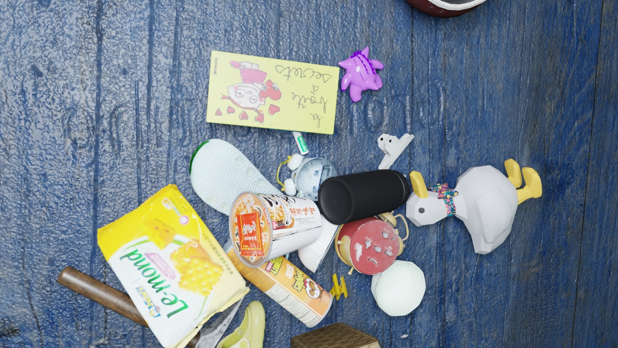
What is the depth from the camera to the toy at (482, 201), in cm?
93.8
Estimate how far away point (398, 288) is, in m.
0.91
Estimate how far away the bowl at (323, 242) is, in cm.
84.4
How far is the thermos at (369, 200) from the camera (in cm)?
84.7
